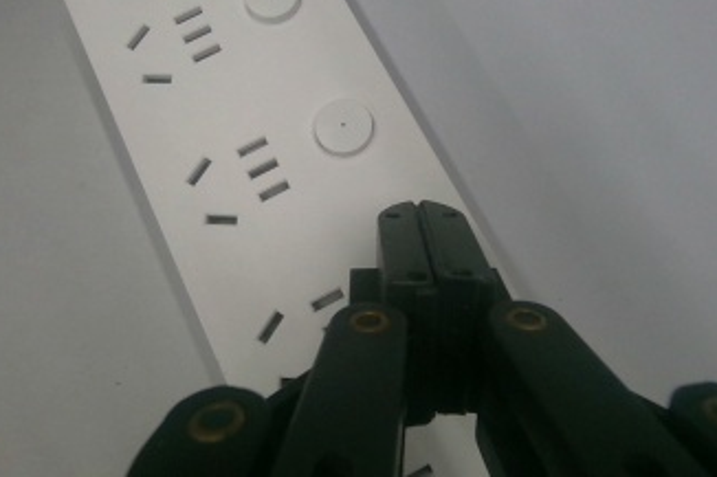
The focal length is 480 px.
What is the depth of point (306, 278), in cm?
11.0
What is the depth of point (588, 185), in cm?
14.4
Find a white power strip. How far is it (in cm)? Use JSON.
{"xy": [276, 141], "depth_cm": 11.8}
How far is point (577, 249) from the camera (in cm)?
14.0
